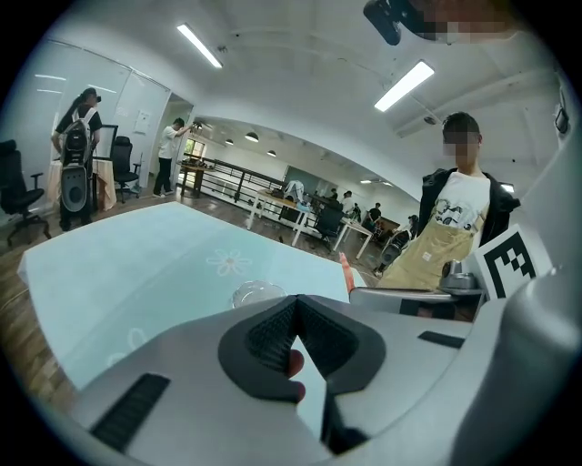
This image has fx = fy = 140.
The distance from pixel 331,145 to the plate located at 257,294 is 3.11 metres.
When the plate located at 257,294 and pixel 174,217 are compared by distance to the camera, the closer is the plate located at 257,294.
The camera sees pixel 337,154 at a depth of 2.63 metres.
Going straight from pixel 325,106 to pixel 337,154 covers 1.06 metres.
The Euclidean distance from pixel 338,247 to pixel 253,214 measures 2.11 metres.
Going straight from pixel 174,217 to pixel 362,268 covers 2.91 metres.
